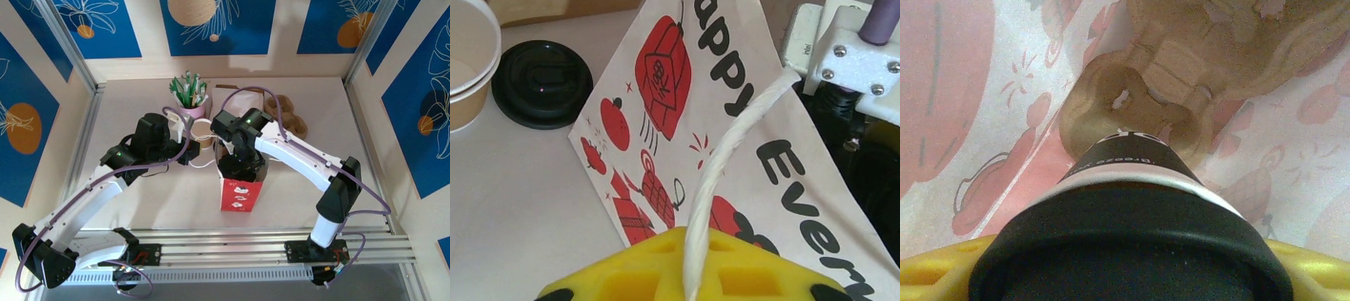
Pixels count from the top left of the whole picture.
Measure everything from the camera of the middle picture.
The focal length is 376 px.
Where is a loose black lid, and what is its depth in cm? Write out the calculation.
Pixel: (542, 82)
Endpoints: (521, 124), (561, 44)
Size in pixels = sqrt((561 - 521)^2 + (124 - 44)^2) = 89 px
True size ≈ 8.4 cm
Distance = focal length * true size / size in pixels = 376 * 8.4 / 89 = 35.5 cm
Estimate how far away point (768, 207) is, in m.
0.14
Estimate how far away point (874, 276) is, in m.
0.12
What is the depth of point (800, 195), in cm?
12.7
